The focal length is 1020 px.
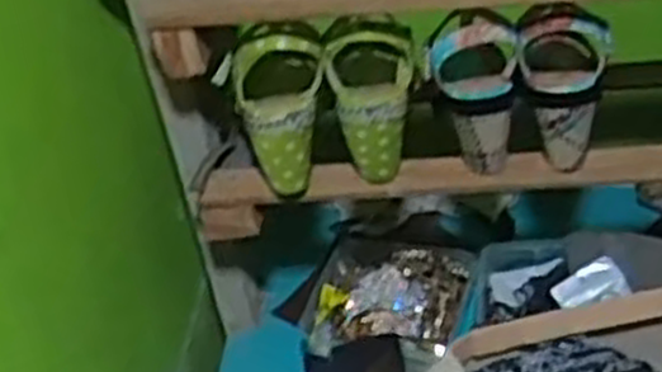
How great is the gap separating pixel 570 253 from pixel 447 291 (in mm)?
156

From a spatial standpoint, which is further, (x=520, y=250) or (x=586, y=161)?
(x=520, y=250)

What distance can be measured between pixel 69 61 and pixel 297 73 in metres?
0.219

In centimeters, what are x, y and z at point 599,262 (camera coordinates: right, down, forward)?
(27.5, 7.8, 102.4)

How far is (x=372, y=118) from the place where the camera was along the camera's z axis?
0.886 metres

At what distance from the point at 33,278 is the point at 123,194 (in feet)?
0.834

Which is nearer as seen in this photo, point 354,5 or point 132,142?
point 354,5

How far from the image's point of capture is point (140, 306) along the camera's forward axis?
1036 mm

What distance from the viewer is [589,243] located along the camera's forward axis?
44.30 inches

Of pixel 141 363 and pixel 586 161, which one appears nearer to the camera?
pixel 586 161

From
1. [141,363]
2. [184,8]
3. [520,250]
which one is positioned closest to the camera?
[184,8]

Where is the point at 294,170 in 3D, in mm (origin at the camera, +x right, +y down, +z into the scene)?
(-32, -14, 927)

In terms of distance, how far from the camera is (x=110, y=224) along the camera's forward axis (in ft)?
3.284

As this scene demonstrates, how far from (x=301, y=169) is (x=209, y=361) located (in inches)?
13.20

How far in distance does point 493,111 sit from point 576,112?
0.073 metres

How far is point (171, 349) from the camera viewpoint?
43.85 inches

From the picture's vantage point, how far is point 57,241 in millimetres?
867

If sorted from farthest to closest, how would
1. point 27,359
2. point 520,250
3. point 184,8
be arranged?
1. point 520,250
2. point 184,8
3. point 27,359

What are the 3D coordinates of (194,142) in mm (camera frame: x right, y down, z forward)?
(-137, -44, 1054)

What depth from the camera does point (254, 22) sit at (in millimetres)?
864

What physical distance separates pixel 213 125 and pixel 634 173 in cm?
42.0

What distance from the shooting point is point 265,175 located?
0.942 meters

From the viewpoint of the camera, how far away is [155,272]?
1089 millimetres
